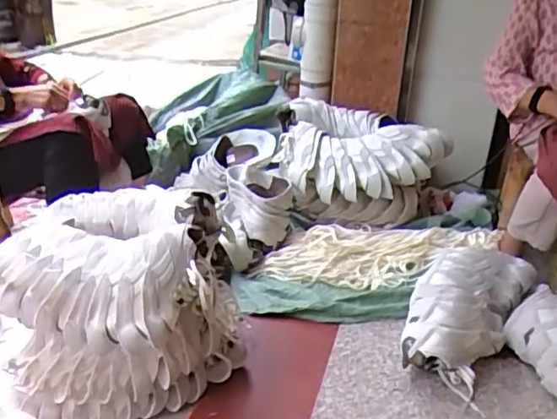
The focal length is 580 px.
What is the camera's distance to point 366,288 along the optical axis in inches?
57.25

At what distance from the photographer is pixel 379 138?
1.57 meters

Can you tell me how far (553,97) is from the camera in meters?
1.27

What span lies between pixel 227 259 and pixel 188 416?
0.54m

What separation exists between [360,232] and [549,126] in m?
0.52

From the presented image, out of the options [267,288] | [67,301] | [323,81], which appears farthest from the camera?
[323,81]

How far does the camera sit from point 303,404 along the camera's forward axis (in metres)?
1.13

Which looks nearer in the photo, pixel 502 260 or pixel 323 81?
pixel 502 260

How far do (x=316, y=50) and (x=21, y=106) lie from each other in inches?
33.28

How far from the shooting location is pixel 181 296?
101.7 cm

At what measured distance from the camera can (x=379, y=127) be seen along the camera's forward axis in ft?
5.41

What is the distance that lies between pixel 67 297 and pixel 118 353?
15.4cm

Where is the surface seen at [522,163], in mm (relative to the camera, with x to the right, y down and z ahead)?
(622, -117, 1486)

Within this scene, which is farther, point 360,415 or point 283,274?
point 283,274

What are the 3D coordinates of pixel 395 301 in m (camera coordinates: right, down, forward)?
(0.278, 0.218, 1.388)

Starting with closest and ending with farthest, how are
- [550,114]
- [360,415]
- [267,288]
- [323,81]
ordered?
[360,415] → [550,114] → [267,288] → [323,81]

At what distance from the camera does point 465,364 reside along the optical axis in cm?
117.9

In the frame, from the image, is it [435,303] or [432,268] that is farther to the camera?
[432,268]

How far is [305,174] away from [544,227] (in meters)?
0.63

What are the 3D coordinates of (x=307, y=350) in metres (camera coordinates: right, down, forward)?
(0.064, 0.307, 1.278)

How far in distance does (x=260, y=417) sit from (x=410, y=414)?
0.29m

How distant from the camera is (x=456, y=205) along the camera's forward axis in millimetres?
1688

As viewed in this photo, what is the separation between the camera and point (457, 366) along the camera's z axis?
3.802 feet
